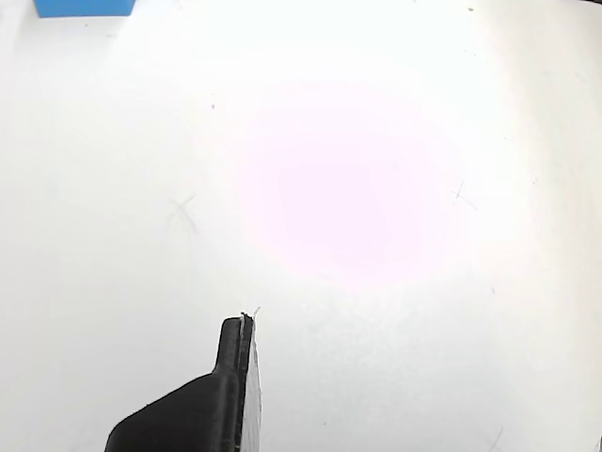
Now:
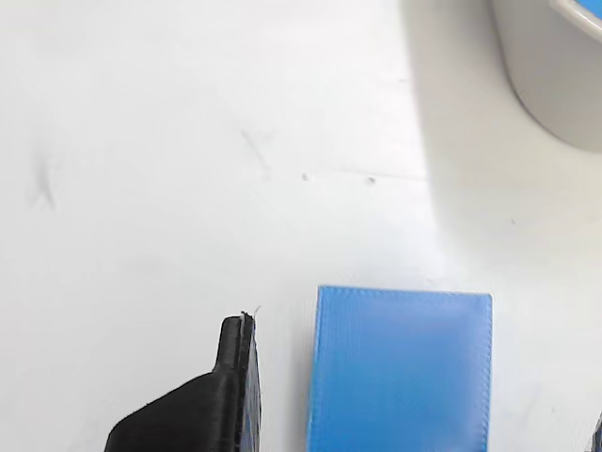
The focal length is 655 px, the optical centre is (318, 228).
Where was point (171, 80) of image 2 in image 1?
out of view
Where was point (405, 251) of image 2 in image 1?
out of view
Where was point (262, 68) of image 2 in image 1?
out of view
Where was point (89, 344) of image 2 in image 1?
out of view
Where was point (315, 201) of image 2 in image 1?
out of view
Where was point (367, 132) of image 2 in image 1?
out of view
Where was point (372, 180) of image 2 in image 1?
out of view
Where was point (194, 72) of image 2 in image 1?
out of view
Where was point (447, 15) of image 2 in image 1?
out of view
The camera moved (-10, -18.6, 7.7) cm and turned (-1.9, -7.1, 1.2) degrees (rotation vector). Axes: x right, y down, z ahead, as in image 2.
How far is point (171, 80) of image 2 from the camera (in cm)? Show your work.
Same point in image 1: out of view, so can't triangulate
Depth by eye ≈ 25.8 cm
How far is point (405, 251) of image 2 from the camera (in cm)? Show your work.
Same point in image 1: out of view, so can't triangulate
Depth by eye ≈ 23.0 cm
